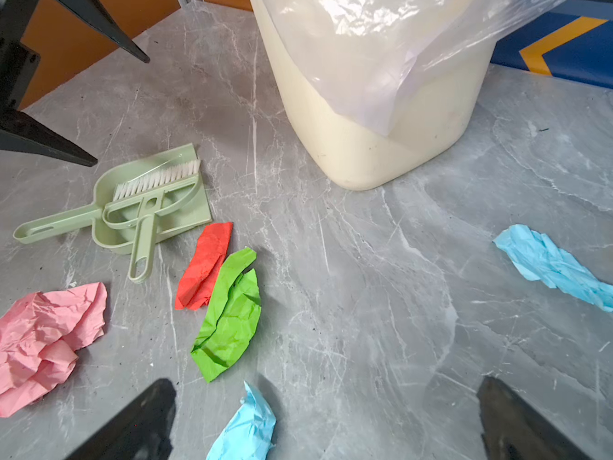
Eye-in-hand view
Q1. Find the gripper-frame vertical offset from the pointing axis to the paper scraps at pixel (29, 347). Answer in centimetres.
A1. You'd move 11.9 centimetres down.

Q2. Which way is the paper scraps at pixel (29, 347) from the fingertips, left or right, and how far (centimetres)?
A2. From here, 24.4 centimetres to the left.

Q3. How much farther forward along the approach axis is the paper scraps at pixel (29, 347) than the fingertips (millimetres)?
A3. 125 millimetres more.

